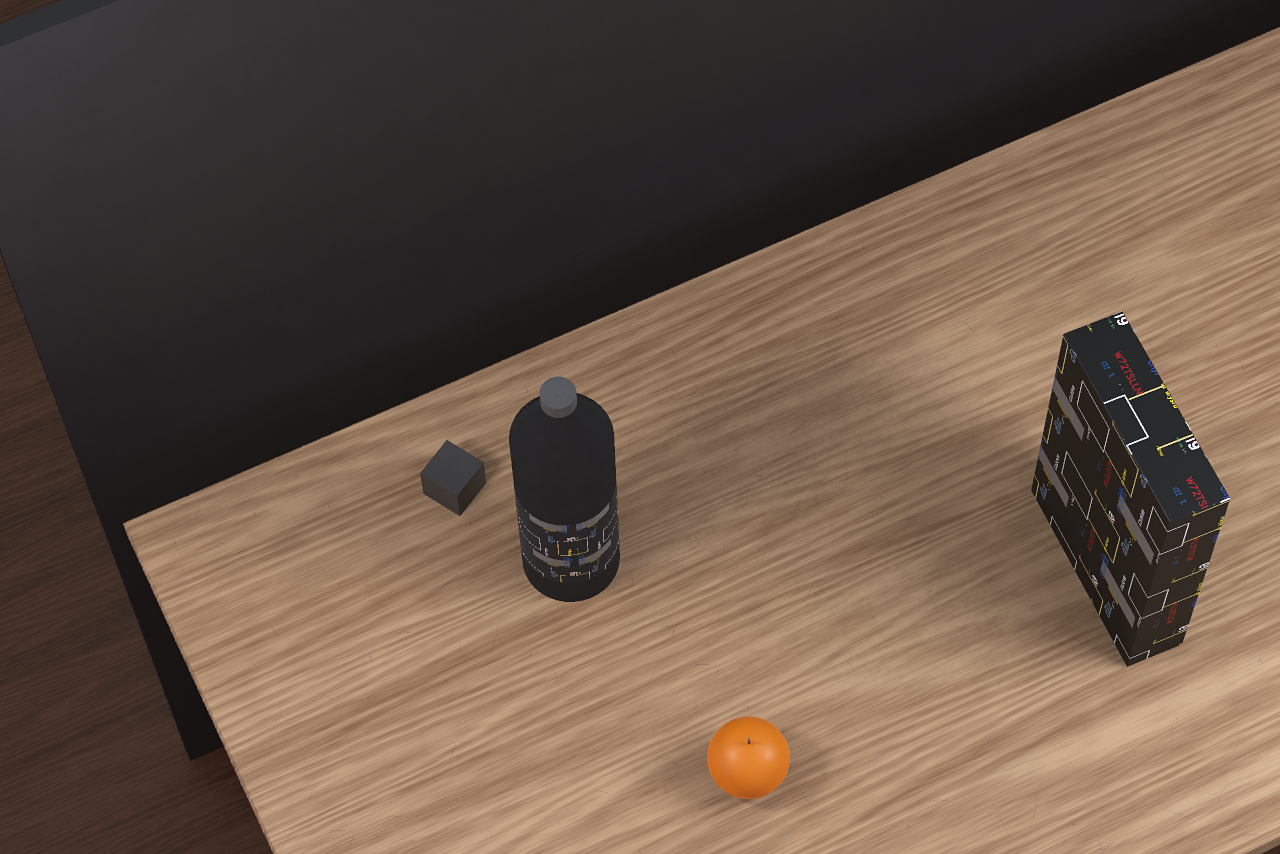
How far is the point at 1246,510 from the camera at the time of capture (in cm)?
288.5

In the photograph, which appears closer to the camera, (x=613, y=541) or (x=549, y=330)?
(x=613, y=541)

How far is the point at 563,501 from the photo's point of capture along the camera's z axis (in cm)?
267.5

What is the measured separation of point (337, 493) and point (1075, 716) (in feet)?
2.273

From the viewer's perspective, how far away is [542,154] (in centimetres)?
293.7

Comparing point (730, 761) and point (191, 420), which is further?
point (191, 420)

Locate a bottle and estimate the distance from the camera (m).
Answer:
[565,492], 2.660 m

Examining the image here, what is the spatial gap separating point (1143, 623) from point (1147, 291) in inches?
15.51

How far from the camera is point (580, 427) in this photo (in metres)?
2.624

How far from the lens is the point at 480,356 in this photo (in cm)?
319.9

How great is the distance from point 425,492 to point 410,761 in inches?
10.21

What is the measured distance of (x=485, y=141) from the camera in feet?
9.430

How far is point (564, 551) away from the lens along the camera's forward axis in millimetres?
2760

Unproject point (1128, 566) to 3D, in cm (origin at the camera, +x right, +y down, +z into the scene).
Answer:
(41.3, 11.8, 270.5)

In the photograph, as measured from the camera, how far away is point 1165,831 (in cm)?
274.3

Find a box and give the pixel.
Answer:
(1127,488)

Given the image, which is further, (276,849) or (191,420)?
(191,420)

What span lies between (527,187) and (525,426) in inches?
15.73

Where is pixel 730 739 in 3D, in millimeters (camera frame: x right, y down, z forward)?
(77, 266, 2721)
